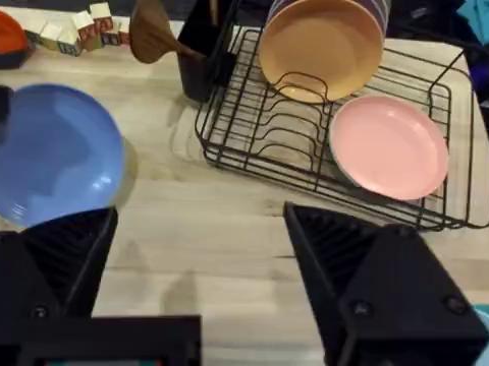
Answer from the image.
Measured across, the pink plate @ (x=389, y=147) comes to 18.2cm.
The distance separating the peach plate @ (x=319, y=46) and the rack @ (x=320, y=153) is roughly 16.3cm.
